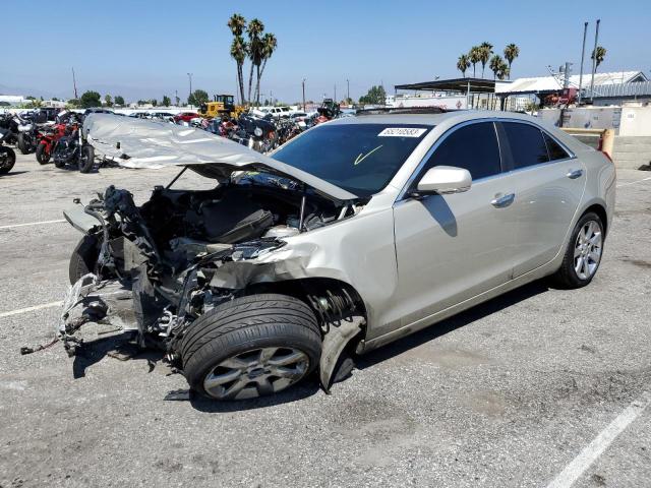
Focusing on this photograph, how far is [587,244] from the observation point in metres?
4.95

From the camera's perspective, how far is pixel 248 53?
65.2m

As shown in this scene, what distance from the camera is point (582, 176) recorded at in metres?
4.70

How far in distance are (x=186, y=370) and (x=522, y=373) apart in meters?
2.09

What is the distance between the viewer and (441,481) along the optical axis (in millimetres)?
2537

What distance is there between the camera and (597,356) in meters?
3.79

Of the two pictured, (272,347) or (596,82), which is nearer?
(272,347)

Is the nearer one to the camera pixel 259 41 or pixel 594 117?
pixel 594 117

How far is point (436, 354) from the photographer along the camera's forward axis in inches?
150

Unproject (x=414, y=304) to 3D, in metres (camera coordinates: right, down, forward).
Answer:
(0.55, 0.37, 3.44)

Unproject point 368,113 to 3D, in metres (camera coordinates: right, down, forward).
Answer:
(0.37, -1.12, 4.78)

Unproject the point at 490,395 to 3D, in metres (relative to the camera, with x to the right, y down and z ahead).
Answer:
(0.97, 0.89, 3.27)

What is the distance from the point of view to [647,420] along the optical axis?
3.01 meters

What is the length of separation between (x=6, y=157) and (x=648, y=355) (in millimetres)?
14262

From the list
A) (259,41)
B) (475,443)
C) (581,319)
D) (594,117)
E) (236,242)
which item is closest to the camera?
(475,443)

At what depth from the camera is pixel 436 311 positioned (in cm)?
360

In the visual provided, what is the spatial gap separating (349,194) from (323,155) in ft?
2.83

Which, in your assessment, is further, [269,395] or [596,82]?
[596,82]

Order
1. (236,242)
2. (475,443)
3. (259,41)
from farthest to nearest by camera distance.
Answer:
1. (259,41)
2. (236,242)
3. (475,443)

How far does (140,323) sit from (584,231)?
378 cm

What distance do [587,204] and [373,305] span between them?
2558mm

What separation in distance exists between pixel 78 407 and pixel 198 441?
820 mm

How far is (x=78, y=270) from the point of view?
13.9 feet
